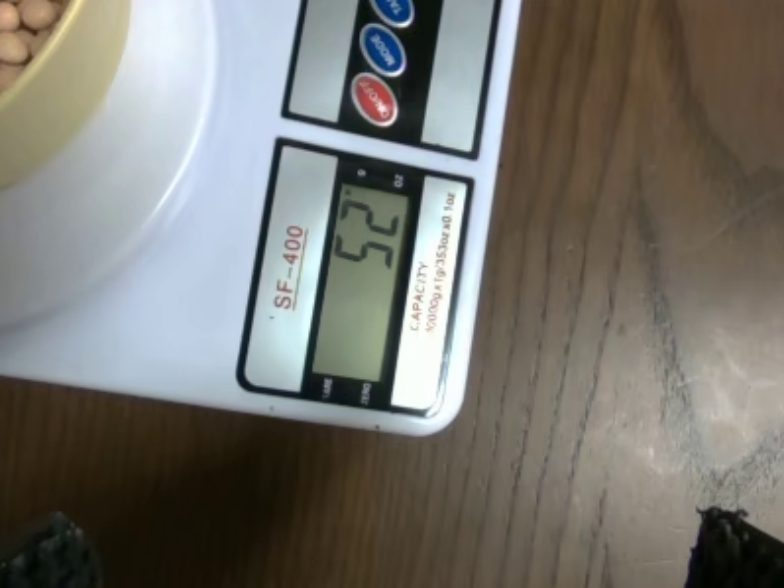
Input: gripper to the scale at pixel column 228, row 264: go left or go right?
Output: Left.
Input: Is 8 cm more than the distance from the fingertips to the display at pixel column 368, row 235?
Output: No.
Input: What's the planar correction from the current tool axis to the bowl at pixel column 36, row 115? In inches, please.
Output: Left: 2.7 in, up: 2.2 in.
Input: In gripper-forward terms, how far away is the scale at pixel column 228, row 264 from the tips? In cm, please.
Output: 8.7 cm.
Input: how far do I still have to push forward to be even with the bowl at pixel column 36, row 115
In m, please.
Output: 0.055 m.
